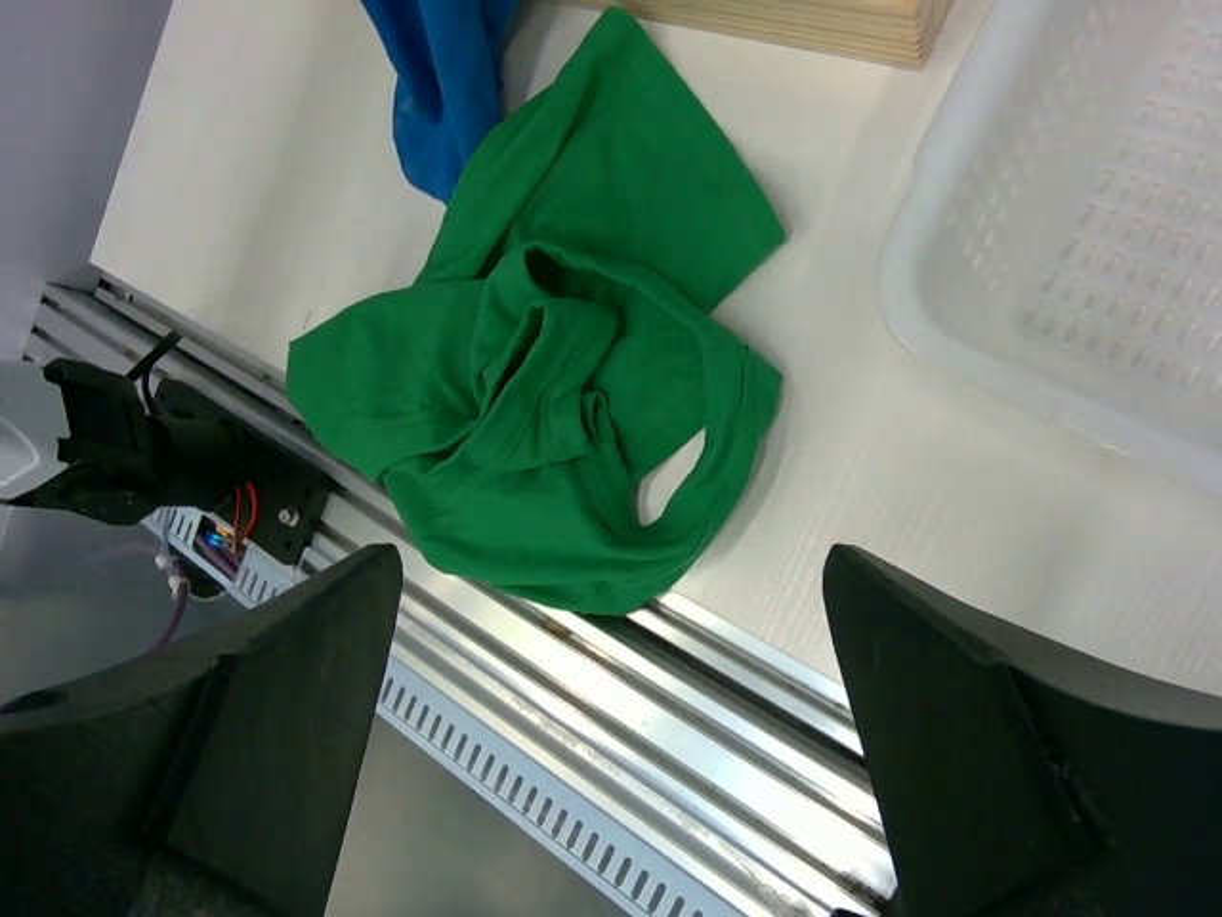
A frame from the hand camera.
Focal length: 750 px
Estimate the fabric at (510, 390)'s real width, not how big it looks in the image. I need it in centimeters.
about 27.3 cm

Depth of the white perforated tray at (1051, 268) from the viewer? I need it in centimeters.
about 33.3 cm

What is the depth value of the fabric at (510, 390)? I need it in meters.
about 0.379 m

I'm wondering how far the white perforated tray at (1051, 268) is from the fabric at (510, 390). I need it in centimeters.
about 25.8 cm

